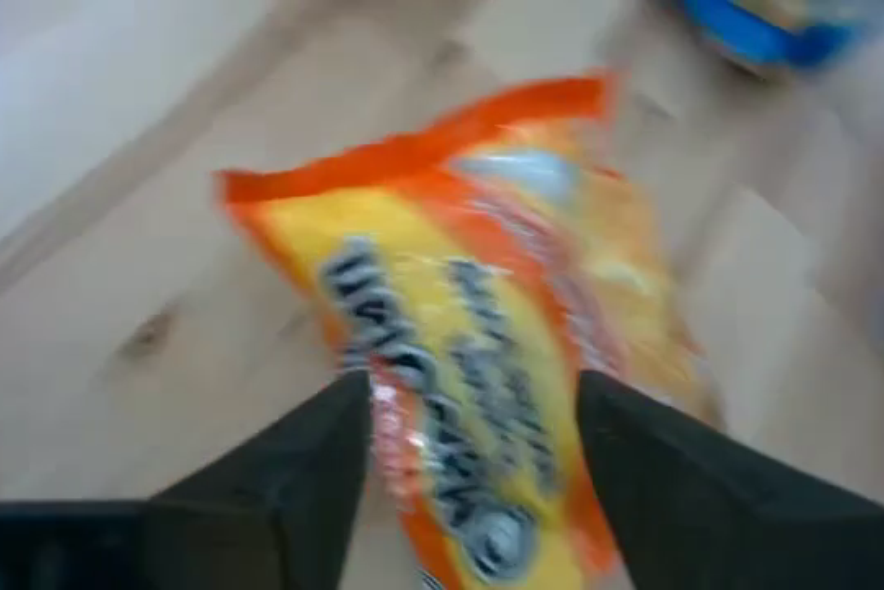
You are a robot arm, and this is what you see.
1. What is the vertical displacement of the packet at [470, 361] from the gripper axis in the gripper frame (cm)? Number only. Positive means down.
-0.3
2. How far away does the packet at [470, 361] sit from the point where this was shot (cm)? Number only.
11.6
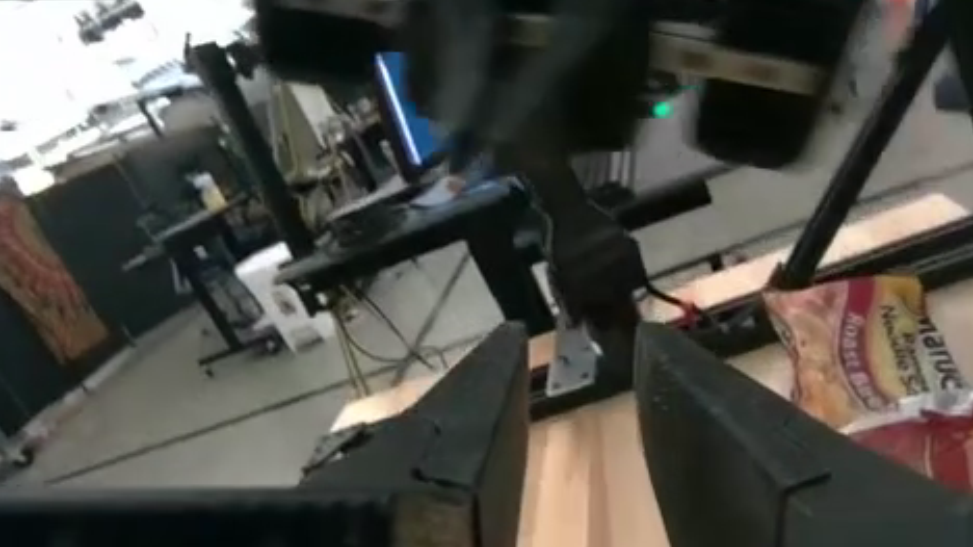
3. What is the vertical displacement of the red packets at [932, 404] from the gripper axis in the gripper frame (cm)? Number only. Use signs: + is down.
11.7
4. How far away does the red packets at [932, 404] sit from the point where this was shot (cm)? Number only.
29.6
